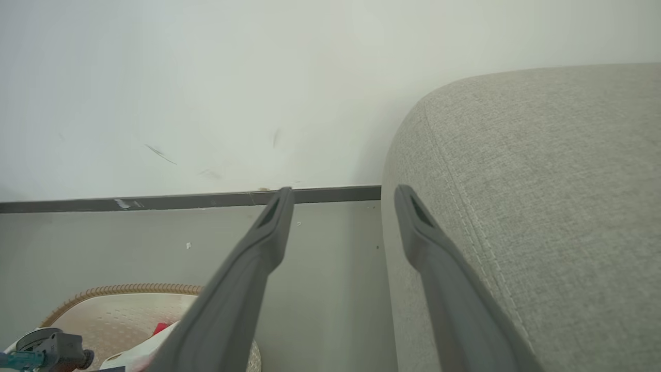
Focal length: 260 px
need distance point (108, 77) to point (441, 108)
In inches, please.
20.0
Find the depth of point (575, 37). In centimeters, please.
32.7
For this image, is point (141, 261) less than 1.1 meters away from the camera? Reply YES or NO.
YES
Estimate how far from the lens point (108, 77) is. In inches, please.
16.0
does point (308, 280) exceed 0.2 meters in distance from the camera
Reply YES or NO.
YES
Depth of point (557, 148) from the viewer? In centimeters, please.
15.4
